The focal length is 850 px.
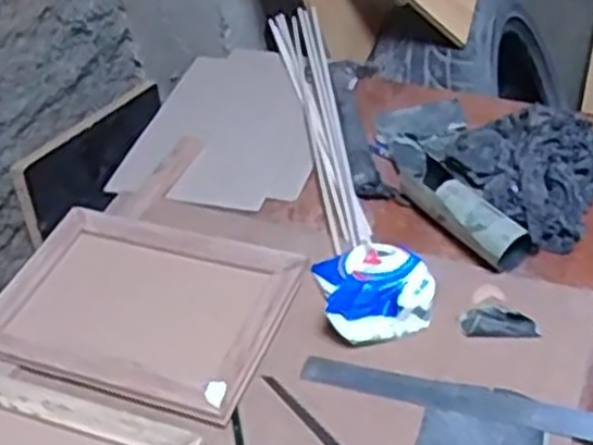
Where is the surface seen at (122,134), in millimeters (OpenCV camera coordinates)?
(-306, -157, 1527)

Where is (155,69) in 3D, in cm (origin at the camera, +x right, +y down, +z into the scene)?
(-25.5, -27.9, 154.9)

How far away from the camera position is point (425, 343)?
33.45 inches

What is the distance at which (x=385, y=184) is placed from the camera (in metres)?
1.005

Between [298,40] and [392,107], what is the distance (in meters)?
0.210

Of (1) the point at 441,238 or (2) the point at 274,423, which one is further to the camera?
(1) the point at 441,238

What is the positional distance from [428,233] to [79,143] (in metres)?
0.701

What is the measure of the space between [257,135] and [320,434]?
58.1 cm

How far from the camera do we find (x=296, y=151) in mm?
1262

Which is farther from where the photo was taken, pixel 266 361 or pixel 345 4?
pixel 345 4

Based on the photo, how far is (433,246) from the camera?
37.51 inches

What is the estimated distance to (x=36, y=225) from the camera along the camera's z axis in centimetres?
137.3

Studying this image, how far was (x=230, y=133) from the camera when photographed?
127.5 cm

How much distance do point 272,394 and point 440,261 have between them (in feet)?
0.794

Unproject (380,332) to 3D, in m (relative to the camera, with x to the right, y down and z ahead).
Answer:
(0.085, 0.110, 0.852)

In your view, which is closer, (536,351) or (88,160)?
(536,351)

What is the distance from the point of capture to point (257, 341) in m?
0.853

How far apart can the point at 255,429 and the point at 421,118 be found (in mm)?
478

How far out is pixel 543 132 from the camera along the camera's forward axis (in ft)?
3.259

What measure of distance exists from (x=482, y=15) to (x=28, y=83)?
2.431ft

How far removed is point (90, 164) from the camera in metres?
1.452

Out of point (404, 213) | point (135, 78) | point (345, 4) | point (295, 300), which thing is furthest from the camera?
point (135, 78)

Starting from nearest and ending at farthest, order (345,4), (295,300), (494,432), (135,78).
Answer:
(494,432) < (295,300) < (345,4) < (135,78)
